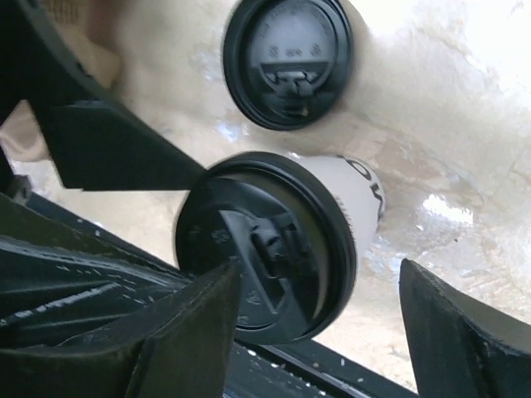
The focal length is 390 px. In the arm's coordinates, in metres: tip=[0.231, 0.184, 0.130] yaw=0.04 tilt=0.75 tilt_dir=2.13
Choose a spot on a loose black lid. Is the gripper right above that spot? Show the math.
Loose black lid: at (287, 52)
Spot straight below the gripper: (332, 258)
Error right in the picture ~ -0.074 m
Error up in the picture ~ 0.100 m
Picture right, in the arm's axes = (cos(yaw), sin(yaw)) = (cos(0.04), sin(0.04)) = (0.999, 0.040)
Picture up, in the arm's axes = (-sin(yaw), cos(yaw)) = (-0.040, 0.999)
Move = error right * picture right + error up * picture up = -0.074 * (0.999, 0.040) + 0.100 * (-0.040, 0.999) = (-0.078, 0.097) m
Goal = tip + move = (0.231, 0.184) + (-0.078, 0.097) = (0.153, 0.281) m
Length of the move = sqrt((-0.078)**2 + 0.097**2) = 0.124 m
Lined up (within 0.02 m)? 0.124 >= 0.02, so no
